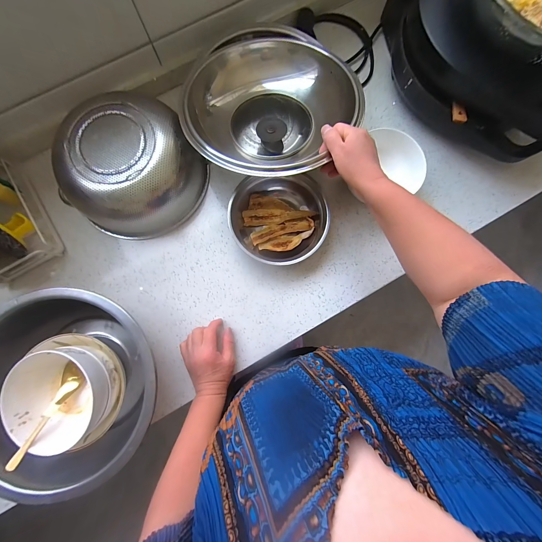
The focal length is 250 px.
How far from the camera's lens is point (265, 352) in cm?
47.9

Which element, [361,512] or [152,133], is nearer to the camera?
[361,512]

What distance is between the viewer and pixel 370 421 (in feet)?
0.673

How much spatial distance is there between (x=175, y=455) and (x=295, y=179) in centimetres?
47.7

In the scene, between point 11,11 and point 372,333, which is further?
point 372,333

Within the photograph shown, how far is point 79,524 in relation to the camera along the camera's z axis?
1.221 m

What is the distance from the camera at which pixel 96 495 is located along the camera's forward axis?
128.6 cm

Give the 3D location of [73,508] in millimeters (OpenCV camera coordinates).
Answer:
(-970, 1169, 1228)

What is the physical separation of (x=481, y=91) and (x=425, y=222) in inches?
13.36

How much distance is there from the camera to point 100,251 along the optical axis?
1.624 feet

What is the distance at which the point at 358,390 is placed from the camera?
238 mm

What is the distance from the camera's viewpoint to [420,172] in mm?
469

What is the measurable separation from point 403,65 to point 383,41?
0.483 ft

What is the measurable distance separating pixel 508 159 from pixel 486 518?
614mm

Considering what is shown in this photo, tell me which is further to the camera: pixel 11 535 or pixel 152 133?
pixel 11 535

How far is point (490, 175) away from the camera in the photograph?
53.6cm

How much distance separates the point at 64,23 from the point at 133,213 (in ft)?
1.591

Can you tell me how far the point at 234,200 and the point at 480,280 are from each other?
15.05 inches

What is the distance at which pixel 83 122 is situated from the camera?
16.91 inches

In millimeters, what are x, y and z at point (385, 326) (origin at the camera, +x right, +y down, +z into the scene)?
(567, 277, 1237)

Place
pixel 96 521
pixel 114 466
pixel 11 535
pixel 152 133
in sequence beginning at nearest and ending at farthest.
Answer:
pixel 114 466 → pixel 152 133 → pixel 11 535 → pixel 96 521

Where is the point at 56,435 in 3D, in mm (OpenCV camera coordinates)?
(-334, 257, 388)

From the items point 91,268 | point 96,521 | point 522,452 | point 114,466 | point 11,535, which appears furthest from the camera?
point 96,521
